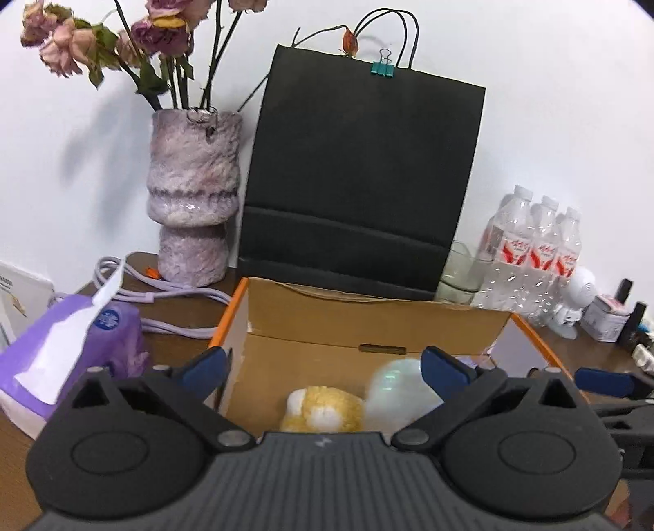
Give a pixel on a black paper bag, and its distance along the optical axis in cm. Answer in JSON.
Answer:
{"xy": [359, 179], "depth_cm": 33.9}

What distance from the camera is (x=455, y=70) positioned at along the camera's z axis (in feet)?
1.181

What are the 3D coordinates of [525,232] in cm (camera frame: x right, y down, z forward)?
(32.0, -6.7, 40.5)

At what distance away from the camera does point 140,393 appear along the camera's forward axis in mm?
77

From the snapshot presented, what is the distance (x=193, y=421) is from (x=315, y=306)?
26.4 cm

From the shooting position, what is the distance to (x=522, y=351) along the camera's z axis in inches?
11.99

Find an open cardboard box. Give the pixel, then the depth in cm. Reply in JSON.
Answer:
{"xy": [367, 322], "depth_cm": 33.7}

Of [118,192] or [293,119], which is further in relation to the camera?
[118,192]

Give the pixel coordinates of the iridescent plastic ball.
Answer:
[397,392]

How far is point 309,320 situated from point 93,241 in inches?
20.54

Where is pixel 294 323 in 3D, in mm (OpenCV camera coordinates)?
(-34, 55, 336)

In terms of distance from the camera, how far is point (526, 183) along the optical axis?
0.422 metres

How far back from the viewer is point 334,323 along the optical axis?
0.336 meters

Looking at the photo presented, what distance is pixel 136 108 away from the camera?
1.337 feet

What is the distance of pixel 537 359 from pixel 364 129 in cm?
33.2

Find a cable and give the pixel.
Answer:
(164, 285)

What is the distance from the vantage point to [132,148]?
0.437m

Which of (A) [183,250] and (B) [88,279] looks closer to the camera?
(A) [183,250]

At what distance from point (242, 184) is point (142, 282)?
20.7 cm

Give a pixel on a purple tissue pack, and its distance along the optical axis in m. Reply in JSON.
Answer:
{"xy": [69, 351], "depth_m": 0.136}

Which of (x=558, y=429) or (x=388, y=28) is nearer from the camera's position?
(x=558, y=429)

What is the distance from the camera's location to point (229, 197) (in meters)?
0.385
